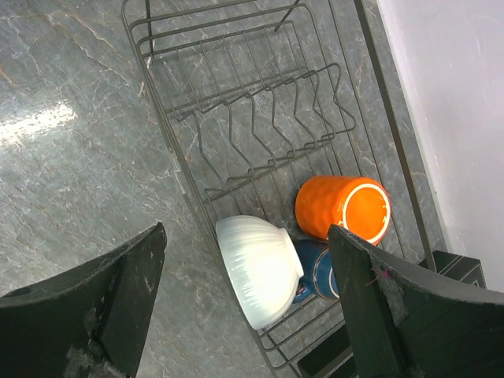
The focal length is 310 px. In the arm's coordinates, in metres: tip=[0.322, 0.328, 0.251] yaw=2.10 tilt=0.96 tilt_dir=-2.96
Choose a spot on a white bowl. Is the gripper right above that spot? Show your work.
White bowl: at (261, 260)
Spot straight below the gripper: (162, 210)
Offset right in the picture ≈ 0.066 m
Offset up in the picture ≈ -0.042 m
Picture right, in the arm's axes = (cos(yaw), sin(yaw)) = (cos(2.10), sin(2.10)) = (-0.505, 0.863)
Picture up, in the arm's axes = (-sin(yaw), cos(yaw)) = (-0.863, -0.505)
Move = offset right × picture right + offset up × picture up = 0.066 × (-0.505, 0.863) + (-0.042) × (-0.863, -0.505) = (0.003, 0.078) m
New position = tip + move = (0.322, 0.328) + (0.003, 0.078) = (0.325, 0.406) m
Distance to move = √(0.003² + 0.078²) = 0.078 m
Lined up (within 0.02 m)? 0.078 ≥ 0.02, so no
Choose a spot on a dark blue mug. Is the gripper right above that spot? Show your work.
Dark blue mug: at (317, 281)
Spot straight below the gripper: (162, 210)
Offset right in the picture ≈ 0.155 m
Offset up in the picture ≈ -0.081 m
Picture right, in the arm's axes = (cos(yaw), sin(yaw)) = (cos(2.10), sin(2.10)) = (-0.505, 0.863)
Picture up, in the arm's axes = (-sin(yaw), cos(yaw)) = (-0.863, -0.505)
Move = offset right × picture right + offset up × picture up = 0.155 × (-0.505, 0.863) + (-0.081) × (-0.863, -0.505) = (-0.008, 0.175) m
New position = tip + move = (0.322, 0.328) + (-0.008, 0.175) = (0.314, 0.503) m
Distance to move = √((-0.008)² + 0.175²) = 0.175 m
Lined up (within 0.02 m)? 0.175 ≥ 0.02, so no
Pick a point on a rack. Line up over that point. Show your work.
Rack: at (253, 98)
Spot straight below the gripper: (162, 210)
Offset right in the picture ≈ 0.113 m
Offset up in the picture ≈ 0.142 m
Picture right, in the arm's axes = (cos(yaw), sin(yaw)) = (cos(2.10), sin(2.10)) = (-0.505, 0.863)
Picture up, in the arm's axes = (-sin(yaw), cos(yaw)) = (-0.863, -0.505)
Move = offset right × picture right + offset up × picture up = 0.113 × (-0.505, 0.863) + 0.142 × (-0.863, -0.505) = (-0.180, 0.026) m
New position = tip + move = (0.322, 0.328) + (-0.180, 0.026) = (0.142, 0.354) m
Distance to move = √((-0.180)² + 0.026²) = 0.182 m
Lined up already (within 0.02 m)? 0.182 ≥ 0.02, so no
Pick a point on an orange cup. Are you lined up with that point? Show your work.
Orange cup: at (354, 204)
Spot straight below the gripper: (162, 210)
Offset right in the picture ≈ 0.192 m
Offset up in the picture ≈ 0.005 m
Picture right, in the arm's axes = (cos(yaw), sin(yaw)) = (cos(2.10), sin(2.10)) = (-0.505, 0.863)
Picture up, in the arm's axes = (-sin(yaw), cos(yaw)) = (-0.863, -0.505)
Move = offset right × picture right + offset up × picture up = 0.192 × (-0.505, 0.863) + 0.005 × (-0.863, -0.505) = (-0.101, 0.163) m
New position = tip + move = (0.322, 0.328) + (-0.101, 0.163) = (0.221, 0.491) m
Distance to move = √((-0.101)² + 0.163²) = 0.192 m
Lined up (within 0.02 m)? 0.192 ≥ 0.02, so no
